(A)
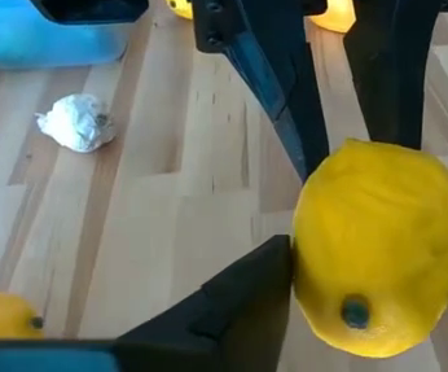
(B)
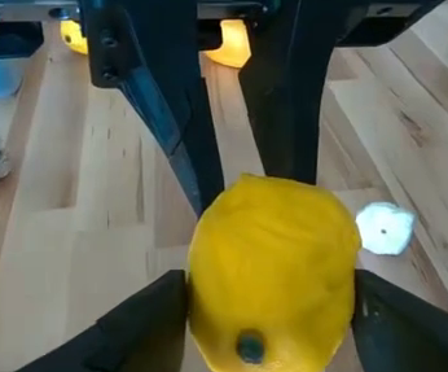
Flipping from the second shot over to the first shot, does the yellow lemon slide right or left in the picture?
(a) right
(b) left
(a)
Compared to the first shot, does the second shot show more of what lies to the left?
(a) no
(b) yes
(a)
